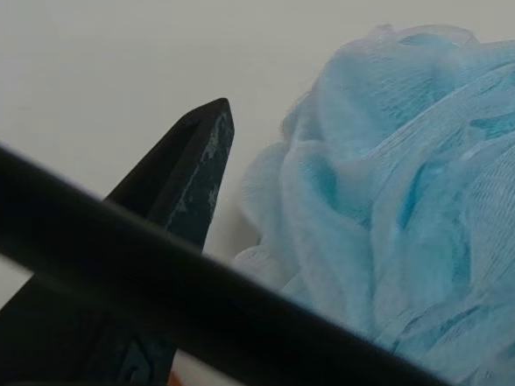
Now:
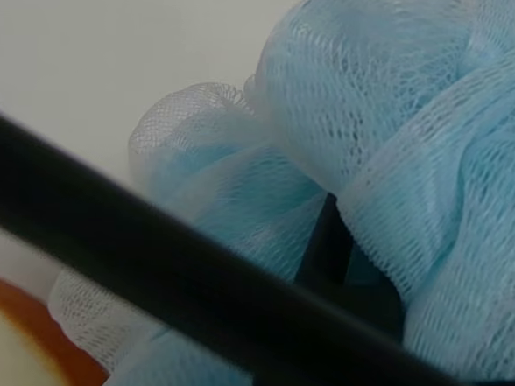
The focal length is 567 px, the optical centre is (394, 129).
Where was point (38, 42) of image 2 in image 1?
[110, 103]
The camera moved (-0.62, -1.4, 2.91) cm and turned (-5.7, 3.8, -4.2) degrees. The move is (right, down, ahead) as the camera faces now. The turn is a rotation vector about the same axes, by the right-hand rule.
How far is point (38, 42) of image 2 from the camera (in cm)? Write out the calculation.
Same point in image 1: (110, 103)
Lens distortion: small
Without the rotation = (110, 103) rotated by (5.7, -3.8, 4.2) degrees = (63, 21)
Disparity in x = 63 - 38 = 25 px
Pixels from centre = 63 - 394 = -331 px
Depth = (focal length · move right - pixels from centre · move ahead) / disparity = (567 · (-0.62) - (-331) · 2.91) / 25 = (-351.54 - (-963.21)) / 25 = 611.67 / 25 = 24.5 cm
